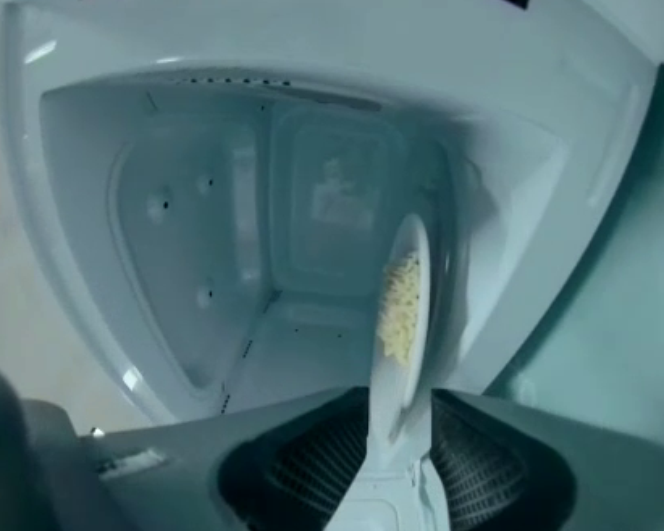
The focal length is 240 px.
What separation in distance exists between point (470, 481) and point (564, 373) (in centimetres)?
6.3

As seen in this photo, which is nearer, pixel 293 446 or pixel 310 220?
pixel 293 446

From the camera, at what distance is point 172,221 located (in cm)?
19.5

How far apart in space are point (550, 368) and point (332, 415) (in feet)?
0.329

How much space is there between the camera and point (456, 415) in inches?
2.76

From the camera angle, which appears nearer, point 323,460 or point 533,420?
point 533,420

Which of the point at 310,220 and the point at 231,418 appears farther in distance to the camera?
the point at 310,220

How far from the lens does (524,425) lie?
0.048m

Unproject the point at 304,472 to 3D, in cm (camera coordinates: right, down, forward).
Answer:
(-1.2, 6.3, 6.3)

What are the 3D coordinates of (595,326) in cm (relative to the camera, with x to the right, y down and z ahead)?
(10.1, 2.5, 5.8)

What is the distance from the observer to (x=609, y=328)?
0.168ft

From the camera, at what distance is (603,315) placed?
5.5 centimetres

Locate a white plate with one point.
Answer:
(391, 410)

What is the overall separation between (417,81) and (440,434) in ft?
0.402

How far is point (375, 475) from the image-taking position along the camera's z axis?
0.601 ft

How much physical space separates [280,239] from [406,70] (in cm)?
31.9

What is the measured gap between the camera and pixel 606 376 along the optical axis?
48 millimetres

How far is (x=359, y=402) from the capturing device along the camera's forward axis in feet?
0.303
